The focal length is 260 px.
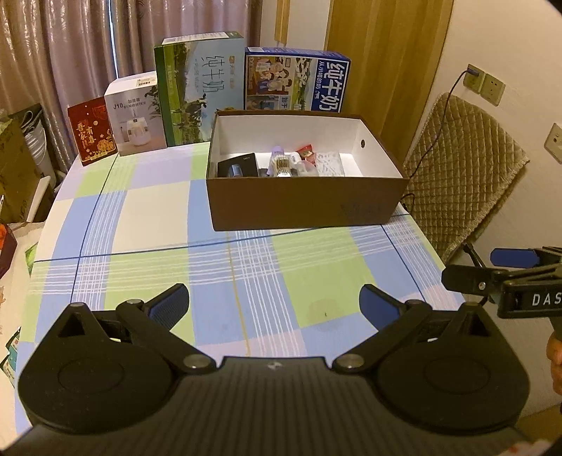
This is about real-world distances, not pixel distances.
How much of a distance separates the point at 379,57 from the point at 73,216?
97.4 cm

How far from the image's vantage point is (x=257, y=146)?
0.607 metres

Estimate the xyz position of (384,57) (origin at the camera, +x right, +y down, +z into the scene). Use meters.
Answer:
(0.366, -0.548, 0.686)

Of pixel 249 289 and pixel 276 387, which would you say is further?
pixel 249 289

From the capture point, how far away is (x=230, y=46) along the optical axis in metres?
0.474

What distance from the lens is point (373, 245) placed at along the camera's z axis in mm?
461

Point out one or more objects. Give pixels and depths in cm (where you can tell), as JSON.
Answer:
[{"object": "clear ribbed plastic case", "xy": [283, 166]}, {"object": "tall green-and-blue milk carton box", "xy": [200, 89], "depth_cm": 53.6}, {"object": "blue milk carton box", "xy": [298, 82], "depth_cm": 61.5}, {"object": "flat black carton", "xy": [237, 165], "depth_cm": 49.7}, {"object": "small red packet", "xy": [304, 152], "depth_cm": 59.5}, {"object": "quilted tan chair cover", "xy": [463, 168], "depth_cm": 70.8}]

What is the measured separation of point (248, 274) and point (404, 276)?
27.1 centimetres

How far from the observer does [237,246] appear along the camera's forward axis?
0.441m

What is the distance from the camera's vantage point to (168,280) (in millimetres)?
383

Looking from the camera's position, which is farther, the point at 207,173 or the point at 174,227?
the point at 174,227

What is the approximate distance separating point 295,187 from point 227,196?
0.347 ft

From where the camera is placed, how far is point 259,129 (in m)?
0.572

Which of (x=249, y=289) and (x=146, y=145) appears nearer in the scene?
(x=249, y=289)

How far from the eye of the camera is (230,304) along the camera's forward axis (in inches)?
14.40

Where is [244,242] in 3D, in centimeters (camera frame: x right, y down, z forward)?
(-5.1, 3.5, 44.7)

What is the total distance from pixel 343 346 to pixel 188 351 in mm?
323

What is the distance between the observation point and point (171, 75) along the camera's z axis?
1.583 feet
